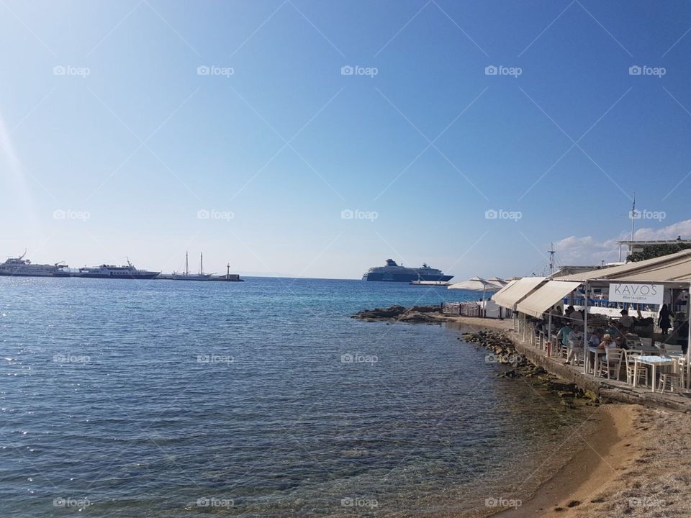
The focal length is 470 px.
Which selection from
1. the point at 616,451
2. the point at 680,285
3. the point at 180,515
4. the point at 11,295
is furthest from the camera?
the point at 11,295

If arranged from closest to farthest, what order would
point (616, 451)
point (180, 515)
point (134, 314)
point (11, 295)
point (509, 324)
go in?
point (180, 515), point (616, 451), point (509, 324), point (134, 314), point (11, 295)

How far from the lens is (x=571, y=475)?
344 inches

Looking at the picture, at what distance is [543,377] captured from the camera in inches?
647

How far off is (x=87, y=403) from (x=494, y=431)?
1132cm

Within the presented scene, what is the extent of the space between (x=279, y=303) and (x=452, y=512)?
213ft

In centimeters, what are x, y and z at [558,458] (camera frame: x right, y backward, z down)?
(435, -959, 407)

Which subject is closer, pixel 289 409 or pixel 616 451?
pixel 616 451

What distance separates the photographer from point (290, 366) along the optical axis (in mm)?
20203

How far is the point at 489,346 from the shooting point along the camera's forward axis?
87.2 ft

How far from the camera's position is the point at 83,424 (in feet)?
38.7

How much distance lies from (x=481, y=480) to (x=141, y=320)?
122 feet

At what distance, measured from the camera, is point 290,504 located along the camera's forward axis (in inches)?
308

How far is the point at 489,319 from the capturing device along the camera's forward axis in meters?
43.7

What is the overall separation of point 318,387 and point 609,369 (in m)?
8.96

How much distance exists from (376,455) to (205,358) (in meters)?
13.6

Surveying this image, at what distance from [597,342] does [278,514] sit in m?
11.3

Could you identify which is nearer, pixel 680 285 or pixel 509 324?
pixel 680 285

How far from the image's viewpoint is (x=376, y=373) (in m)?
18.8

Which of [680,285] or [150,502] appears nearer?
[150,502]

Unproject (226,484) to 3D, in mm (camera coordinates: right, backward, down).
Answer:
(-2155, -8500, 4082)

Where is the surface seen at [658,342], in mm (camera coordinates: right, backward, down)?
(9981, -14961, 2647)

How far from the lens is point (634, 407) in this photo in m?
11.3
